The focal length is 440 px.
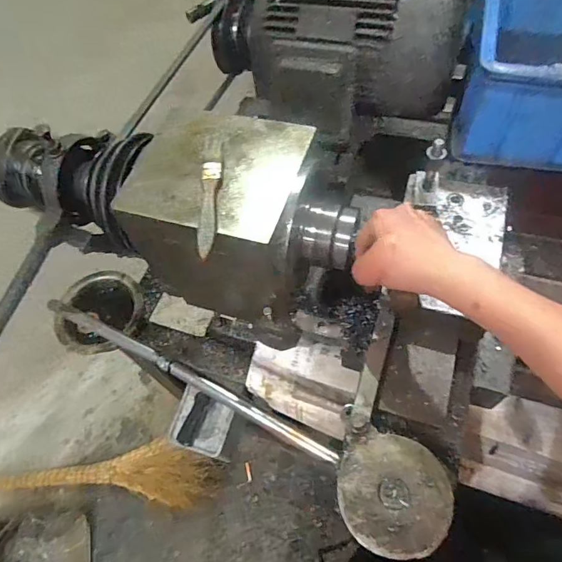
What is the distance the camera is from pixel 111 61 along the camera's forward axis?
187.7 cm

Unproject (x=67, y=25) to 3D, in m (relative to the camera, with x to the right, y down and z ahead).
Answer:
(-0.832, -0.996, 1.689)

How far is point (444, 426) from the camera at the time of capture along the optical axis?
1.450 feet

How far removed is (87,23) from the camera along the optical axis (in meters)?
1.764

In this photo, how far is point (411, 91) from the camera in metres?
0.656

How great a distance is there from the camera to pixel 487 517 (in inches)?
22.62

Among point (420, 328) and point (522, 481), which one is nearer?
point (420, 328)

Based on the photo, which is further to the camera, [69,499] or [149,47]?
[149,47]

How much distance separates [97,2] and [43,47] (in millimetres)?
347

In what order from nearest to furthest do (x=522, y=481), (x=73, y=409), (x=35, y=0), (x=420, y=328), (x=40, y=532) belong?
(x=420, y=328)
(x=522, y=481)
(x=40, y=532)
(x=73, y=409)
(x=35, y=0)

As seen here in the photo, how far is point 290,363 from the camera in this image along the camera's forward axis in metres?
0.637

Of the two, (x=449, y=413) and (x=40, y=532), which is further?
(x=40, y=532)

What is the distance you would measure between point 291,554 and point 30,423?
91.9cm

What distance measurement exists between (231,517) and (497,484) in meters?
0.882

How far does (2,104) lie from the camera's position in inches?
66.21

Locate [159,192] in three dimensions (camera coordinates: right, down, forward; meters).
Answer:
(-0.124, -0.090, 0.442)

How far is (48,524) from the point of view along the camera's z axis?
1264 millimetres

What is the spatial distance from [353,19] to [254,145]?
283mm

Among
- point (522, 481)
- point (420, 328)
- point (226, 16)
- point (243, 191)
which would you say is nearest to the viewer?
point (243, 191)

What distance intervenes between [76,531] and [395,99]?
1370 mm

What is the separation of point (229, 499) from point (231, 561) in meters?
0.147

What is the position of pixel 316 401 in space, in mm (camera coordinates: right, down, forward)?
(51, 170, 622)

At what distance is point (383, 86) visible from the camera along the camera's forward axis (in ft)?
2.114
